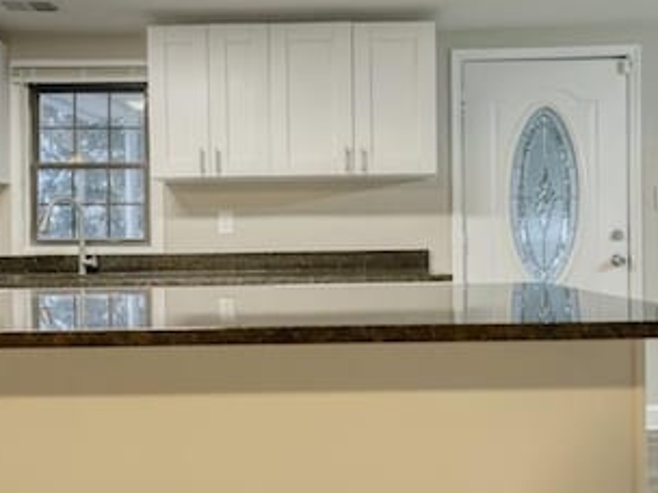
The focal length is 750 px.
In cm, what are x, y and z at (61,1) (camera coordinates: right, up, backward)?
(-123, 113, -341)

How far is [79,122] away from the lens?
408 centimetres

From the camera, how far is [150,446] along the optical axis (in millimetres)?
1379

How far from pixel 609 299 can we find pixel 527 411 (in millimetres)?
345

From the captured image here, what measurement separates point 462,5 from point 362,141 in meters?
0.80

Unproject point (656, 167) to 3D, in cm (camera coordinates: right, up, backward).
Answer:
(179, 43, -411)

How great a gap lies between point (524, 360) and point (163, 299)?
2.77ft

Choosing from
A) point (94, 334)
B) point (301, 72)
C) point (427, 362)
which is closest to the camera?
point (94, 334)

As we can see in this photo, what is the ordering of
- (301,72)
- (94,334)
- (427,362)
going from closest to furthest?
(94,334) < (427,362) < (301,72)

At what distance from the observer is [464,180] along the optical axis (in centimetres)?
412

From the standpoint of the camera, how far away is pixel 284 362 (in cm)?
140

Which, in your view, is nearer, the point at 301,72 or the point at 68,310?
the point at 68,310

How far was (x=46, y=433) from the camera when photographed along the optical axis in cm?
137

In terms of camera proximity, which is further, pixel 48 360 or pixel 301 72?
pixel 301 72

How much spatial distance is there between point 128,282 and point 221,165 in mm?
783

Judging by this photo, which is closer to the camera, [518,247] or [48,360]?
[48,360]

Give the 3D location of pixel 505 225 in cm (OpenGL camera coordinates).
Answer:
(97, 11, -415)

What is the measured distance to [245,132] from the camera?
368 centimetres

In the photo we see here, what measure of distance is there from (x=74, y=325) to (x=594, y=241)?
135 inches

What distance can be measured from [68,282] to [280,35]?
63.7 inches

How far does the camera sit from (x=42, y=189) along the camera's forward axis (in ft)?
13.3

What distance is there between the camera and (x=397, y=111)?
3682 mm

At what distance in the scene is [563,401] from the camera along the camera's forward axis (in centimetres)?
141
